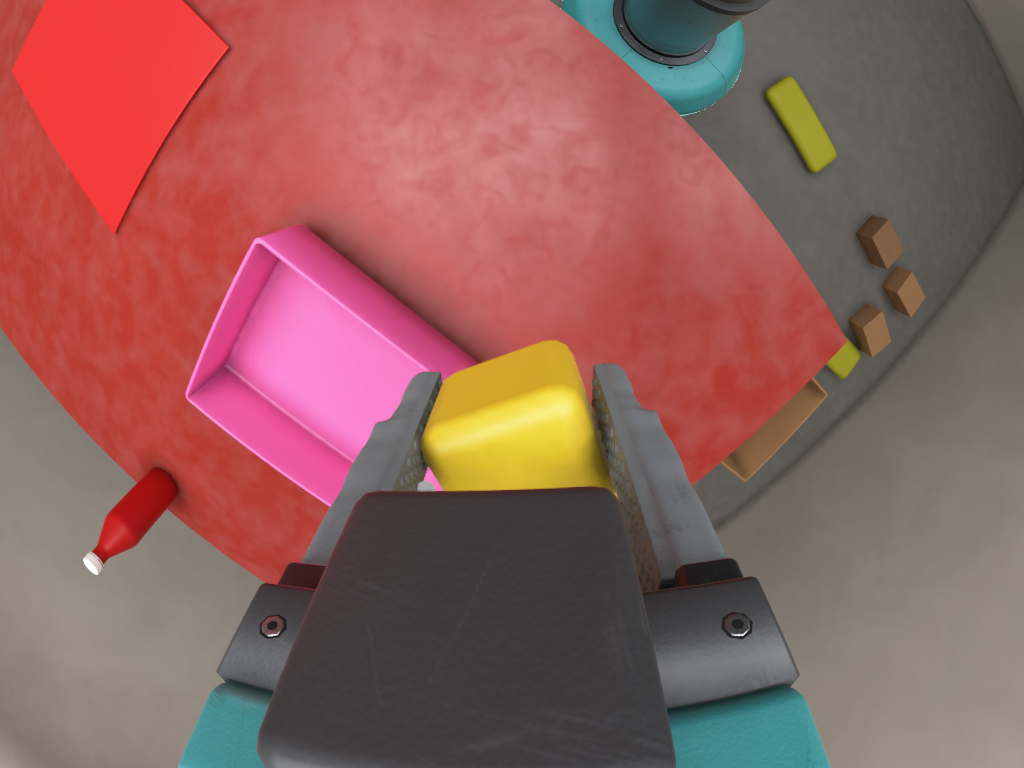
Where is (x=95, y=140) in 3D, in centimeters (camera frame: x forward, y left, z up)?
(35.9, 56.9, 33.3)

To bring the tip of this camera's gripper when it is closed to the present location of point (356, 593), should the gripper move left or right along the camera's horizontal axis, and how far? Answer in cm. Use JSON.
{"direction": "left", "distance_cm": 1.6}

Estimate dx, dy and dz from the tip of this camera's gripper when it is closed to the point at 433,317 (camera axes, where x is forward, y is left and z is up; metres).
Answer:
(0.306, 0.086, 0.073)

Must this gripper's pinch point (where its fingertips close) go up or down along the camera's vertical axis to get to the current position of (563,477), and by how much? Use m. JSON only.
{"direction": "down", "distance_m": 0.025}

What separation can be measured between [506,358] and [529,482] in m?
0.04

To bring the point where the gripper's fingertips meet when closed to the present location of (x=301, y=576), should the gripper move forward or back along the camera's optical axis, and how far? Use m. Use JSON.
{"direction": "back", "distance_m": 0.096}

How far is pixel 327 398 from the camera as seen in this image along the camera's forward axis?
507 mm

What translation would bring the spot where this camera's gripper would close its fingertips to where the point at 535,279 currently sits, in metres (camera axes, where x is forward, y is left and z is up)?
(0.285, -0.022, 0.109)

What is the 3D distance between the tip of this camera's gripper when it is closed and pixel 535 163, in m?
0.32

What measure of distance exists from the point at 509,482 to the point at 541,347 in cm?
4.7

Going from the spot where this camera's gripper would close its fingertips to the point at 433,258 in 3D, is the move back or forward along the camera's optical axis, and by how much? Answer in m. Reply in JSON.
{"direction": "forward", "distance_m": 0.278}

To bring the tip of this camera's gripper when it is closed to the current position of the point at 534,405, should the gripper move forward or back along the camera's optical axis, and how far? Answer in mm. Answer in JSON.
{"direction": "back", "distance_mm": 50}

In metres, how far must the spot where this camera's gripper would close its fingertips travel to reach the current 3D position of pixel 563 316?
0.31

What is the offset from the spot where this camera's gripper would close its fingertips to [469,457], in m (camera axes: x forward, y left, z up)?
(-0.046, 0.014, -0.019)

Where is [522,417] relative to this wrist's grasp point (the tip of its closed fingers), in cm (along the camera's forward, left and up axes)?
(-5.0, -0.1, -0.7)

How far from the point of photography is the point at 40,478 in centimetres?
86.1

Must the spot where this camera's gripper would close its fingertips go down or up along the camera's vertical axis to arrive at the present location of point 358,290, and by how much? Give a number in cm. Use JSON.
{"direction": "up", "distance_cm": 9.0}

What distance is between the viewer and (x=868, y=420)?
1.23 meters

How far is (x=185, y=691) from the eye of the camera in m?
0.84

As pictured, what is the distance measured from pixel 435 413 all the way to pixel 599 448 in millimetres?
50
